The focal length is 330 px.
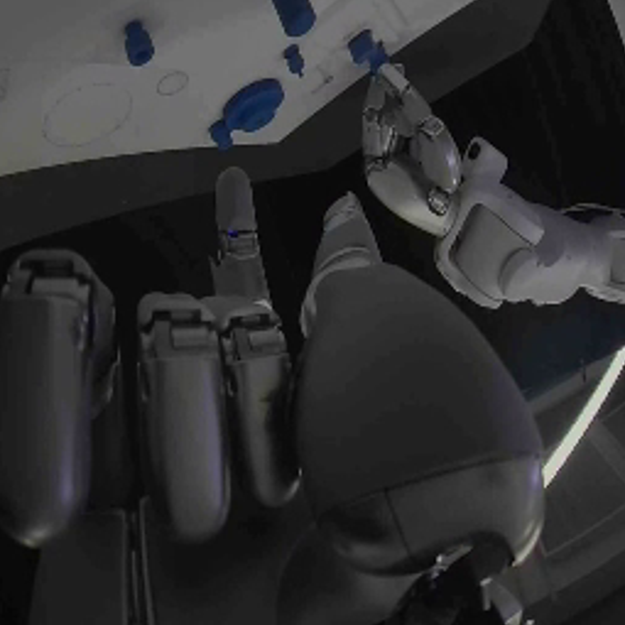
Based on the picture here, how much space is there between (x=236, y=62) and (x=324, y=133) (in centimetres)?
34.1

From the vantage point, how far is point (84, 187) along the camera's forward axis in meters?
0.26

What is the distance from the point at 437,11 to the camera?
26.0cm

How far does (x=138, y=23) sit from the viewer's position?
11.5 cm

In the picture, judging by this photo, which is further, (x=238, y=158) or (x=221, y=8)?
(x=238, y=158)

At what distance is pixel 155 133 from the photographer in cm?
24.5

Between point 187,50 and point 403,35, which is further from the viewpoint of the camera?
point 403,35

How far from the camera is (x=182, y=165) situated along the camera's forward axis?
349 millimetres

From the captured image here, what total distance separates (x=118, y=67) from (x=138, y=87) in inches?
1.12

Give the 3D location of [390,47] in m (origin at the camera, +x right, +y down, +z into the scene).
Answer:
(0.087, -0.228, 0.304)

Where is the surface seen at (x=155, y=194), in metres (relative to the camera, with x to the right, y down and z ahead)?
(-0.204, -0.119, 0.386)

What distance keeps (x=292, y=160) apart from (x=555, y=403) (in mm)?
2254

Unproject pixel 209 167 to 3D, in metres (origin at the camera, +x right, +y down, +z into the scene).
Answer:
(-0.136, -0.151, 0.404)

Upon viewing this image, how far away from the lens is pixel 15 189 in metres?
0.19

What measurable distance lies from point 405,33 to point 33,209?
0.40 m

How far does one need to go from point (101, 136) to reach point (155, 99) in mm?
48

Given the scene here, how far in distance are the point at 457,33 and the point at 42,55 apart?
452 mm

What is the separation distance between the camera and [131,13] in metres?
0.11

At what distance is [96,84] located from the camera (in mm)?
150

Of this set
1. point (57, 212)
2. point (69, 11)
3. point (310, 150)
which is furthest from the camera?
point (310, 150)

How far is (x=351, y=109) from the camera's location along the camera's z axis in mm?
470

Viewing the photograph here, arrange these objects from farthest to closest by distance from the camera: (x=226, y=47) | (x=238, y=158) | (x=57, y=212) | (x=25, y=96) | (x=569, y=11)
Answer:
(x=569, y=11)
(x=238, y=158)
(x=57, y=212)
(x=226, y=47)
(x=25, y=96)

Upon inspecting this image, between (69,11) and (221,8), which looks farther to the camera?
(221,8)
